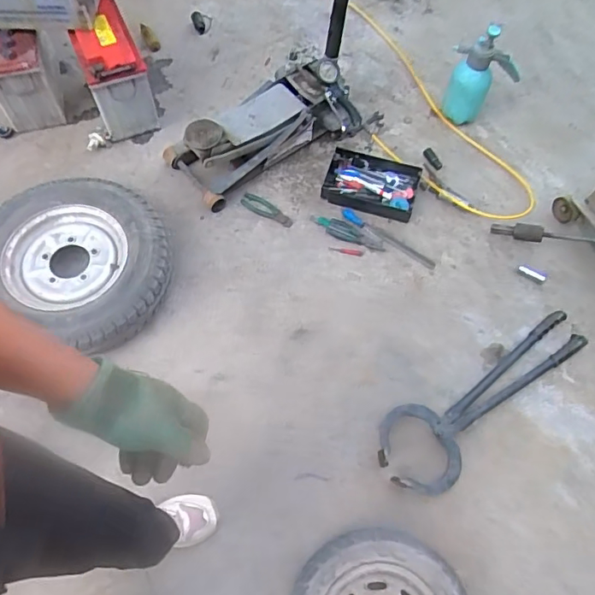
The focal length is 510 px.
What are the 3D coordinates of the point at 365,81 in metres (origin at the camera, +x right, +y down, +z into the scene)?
(0.232, -0.736, 1.754)

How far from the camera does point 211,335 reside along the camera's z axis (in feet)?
4.624

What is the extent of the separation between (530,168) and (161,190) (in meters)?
1.147

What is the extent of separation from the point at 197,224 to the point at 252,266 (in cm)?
24.7

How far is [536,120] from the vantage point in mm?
1621

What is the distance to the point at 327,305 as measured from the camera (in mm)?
1451

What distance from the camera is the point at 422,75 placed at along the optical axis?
173.9 centimetres

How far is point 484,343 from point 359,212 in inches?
20.43

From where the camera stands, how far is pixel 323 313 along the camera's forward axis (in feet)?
4.737

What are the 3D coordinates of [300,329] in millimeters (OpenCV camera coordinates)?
(8, 89, 1426)

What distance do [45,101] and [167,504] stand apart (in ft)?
4.139

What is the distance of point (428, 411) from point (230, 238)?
756mm

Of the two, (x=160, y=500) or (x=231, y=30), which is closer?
(x=160, y=500)

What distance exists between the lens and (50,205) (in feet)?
4.722

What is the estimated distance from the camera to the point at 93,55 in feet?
4.974

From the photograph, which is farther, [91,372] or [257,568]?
[257,568]

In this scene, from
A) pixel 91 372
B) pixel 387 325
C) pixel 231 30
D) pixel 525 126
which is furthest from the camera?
pixel 231 30

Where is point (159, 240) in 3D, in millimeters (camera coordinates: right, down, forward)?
(-381, -157, 1420)

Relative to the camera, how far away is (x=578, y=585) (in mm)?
1118

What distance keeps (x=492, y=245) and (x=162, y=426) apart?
1.277m

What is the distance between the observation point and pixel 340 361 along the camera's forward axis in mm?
1385

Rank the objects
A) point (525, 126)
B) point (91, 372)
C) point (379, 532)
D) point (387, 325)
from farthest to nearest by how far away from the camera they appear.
1. point (525, 126)
2. point (387, 325)
3. point (379, 532)
4. point (91, 372)

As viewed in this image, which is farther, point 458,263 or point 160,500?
point 458,263
